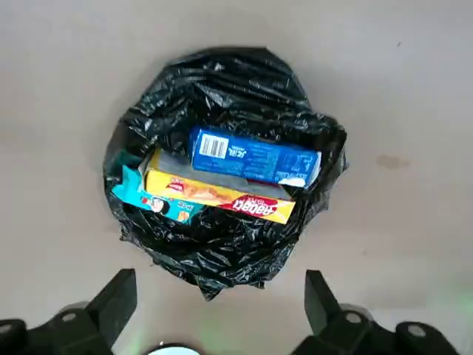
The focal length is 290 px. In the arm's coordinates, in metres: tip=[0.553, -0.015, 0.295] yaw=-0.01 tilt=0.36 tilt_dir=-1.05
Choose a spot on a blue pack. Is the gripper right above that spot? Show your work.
Blue pack: pixel (217, 151)
Where the gripper would land: (198, 144)
Error right in the image ≈ 0.023 m
Error up in the image ≈ -0.012 m
Image right, in the arm's axes = (cos(yaw), sin(yaw)) = (cos(-0.01), sin(-0.01)) = (1.000, -0.010)
Image up, in the arm's axes = (-sin(yaw), cos(yaw)) = (0.010, 1.000)
Move = error right × image right + error up × image up = 0.023 × (1.000, -0.010) + (-0.012) × (0.010, 1.000) = (0.023, -0.012) m
Target = tip + move = (0.553, -0.015) + (0.023, -0.012) = (0.576, -0.027) m
Length of the move = √(0.023² + (-0.012)²) = 0.026 m
Lined up (within 0.02 m)? 0.026 ≥ 0.02, so no
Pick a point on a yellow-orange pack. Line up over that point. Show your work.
Yellow-orange pack: pixel (171, 177)
Where the gripper would land: (198, 144)
Error right in the image ≈ -0.038 m
Error up in the image ≈ -0.031 m
Image right, in the arm's axes = (cos(yaw), sin(yaw)) = (cos(-0.01), sin(-0.01)) = (1.000, -0.010)
Image up, in the arm's axes = (-sin(yaw), cos(yaw)) = (0.010, 1.000)
Move = error right × image right + error up × image up = -0.038 × (1.000, -0.010) + (-0.031) × (0.010, 1.000) = (-0.038, -0.031) m
Target = tip + move = (0.553, -0.015) + (-0.038, -0.031) = (0.515, -0.046) m
Length of the move = √((-0.038)² + (-0.031)²) = 0.049 m
Already lined up (within 0.02 m)? 0.049 ≥ 0.02, so no
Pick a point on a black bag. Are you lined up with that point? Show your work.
Black bag: pixel (244, 92)
Where the gripper would land: (198, 144)
Error right in the image ≈ 0.065 m
Error up in the image ≈ 0.059 m
Image right, in the arm's axes = (cos(yaw), sin(yaw)) = (cos(-0.01), sin(-0.01)) = (1.000, -0.010)
Image up, in the arm's axes = (-sin(yaw), cos(yaw)) = (0.010, 1.000)
Move = error right × image right + error up × image up = 0.065 × (1.000, -0.010) + 0.059 × (0.010, 1.000) = (0.066, 0.058) m
Target = tip + move = (0.553, -0.015) + (0.066, 0.058) = (0.619, 0.043) m
Length of the move = √(0.066² + 0.058²) = 0.088 m
Lined up (within 0.02 m)? 0.088 ≥ 0.02, so no
